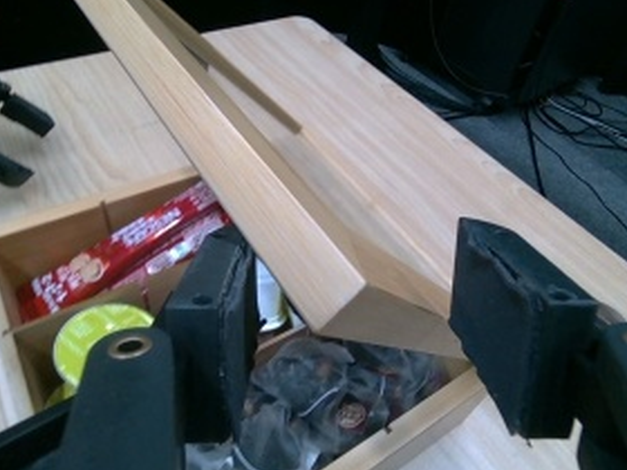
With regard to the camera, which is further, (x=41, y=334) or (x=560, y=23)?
(x=560, y=23)

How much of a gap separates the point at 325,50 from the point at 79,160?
1.122 feet

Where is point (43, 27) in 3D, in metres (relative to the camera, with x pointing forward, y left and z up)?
(1.086, 0.612, 0.471)

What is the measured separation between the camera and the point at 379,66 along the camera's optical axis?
5.780 feet

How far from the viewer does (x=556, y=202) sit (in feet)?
4.865

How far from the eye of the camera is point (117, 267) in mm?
301

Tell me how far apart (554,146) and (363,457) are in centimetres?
171.3

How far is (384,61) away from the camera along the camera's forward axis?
1764 mm

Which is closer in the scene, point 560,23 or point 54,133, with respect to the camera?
point 54,133

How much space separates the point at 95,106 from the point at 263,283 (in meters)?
0.328

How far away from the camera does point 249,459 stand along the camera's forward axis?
0.240 metres

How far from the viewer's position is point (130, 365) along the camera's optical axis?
2.46 inches

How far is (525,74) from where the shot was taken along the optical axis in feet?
5.300

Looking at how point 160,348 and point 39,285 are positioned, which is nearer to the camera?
point 160,348

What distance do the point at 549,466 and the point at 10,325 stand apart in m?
0.326

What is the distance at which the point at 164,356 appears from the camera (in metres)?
0.064

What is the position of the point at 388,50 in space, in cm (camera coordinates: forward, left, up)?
(177.8, -27.8, 68.4)
